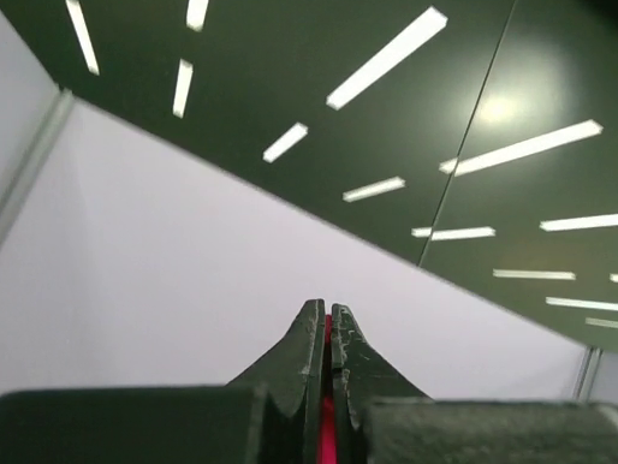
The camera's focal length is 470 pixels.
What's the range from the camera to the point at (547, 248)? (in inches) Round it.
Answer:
29 in
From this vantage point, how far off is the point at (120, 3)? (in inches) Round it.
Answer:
25 in
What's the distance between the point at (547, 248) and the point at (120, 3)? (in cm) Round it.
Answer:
71 cm
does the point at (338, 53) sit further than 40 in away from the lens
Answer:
No
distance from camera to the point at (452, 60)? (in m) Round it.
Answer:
0.51 m
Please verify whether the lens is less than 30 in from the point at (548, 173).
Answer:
Yes
